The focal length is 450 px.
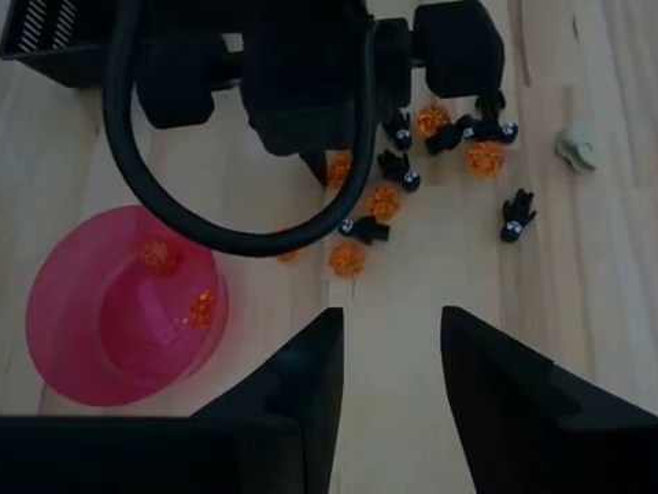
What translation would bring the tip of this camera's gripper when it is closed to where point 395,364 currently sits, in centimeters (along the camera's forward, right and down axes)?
(16.5, 2.6, 5.2)

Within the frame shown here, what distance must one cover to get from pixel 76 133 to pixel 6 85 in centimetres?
9.2

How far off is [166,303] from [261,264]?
0.223ft

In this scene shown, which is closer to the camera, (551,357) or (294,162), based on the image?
(551,357)

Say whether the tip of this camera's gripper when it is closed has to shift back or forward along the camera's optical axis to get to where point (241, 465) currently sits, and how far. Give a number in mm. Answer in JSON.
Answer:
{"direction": "back", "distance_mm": 70}

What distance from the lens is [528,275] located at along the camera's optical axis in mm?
278

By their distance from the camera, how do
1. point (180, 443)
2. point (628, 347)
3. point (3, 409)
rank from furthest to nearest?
1. point (3, 409)
2. point (628, 347)
3. point (180, 443)

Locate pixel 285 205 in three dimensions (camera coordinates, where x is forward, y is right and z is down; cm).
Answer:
(31.8, -3.0, -2.9)

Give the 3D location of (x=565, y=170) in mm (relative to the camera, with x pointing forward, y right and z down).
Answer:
(296, 160, -51)

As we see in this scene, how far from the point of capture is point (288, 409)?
6.1 cm

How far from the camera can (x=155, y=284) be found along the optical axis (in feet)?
1.015

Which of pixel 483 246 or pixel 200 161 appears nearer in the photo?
pixel 483 246

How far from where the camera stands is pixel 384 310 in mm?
284

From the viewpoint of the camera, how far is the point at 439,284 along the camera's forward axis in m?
0.285

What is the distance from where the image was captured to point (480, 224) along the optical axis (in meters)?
0.293

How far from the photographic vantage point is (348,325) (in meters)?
0.285

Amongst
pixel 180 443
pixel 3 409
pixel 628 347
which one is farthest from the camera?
pixel 3 409

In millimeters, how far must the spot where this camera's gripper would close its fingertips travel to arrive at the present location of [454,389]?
22

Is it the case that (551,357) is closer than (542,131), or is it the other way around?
(551,357)

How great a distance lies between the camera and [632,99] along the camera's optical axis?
1.001ft

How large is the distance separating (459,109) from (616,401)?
0.292 m

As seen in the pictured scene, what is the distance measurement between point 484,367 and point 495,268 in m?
0.220

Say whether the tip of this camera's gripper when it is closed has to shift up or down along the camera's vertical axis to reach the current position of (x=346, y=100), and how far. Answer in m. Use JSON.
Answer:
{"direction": "up", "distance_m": 0.075}

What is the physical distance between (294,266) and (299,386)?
0.236m

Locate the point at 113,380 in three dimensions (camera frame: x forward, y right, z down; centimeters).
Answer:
(28.7, -13.6, 8.4)

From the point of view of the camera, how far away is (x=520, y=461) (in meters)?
0.066

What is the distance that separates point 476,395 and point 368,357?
0.199 m
